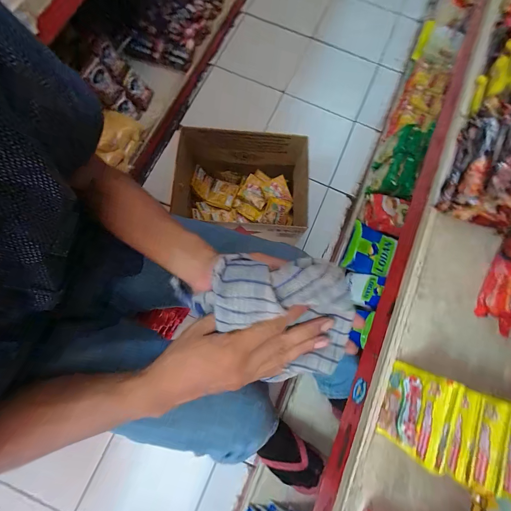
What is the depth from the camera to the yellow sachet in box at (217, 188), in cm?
78.0
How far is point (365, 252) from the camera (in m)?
0.712
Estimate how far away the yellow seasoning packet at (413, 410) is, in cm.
28.6
